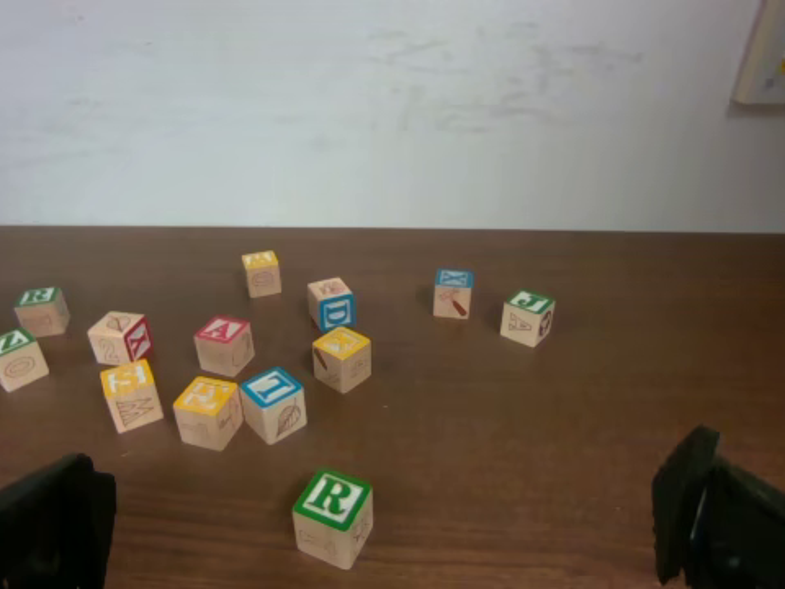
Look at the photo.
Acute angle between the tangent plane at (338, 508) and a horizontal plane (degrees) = 2
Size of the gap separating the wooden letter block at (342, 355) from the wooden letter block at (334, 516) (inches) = 3.9
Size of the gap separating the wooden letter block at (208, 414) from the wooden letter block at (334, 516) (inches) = 3.1
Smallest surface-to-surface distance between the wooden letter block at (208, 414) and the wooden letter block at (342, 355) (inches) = 2.4
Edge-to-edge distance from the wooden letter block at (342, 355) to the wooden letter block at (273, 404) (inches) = 1.3
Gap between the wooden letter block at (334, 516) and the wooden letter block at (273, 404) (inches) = 2.5
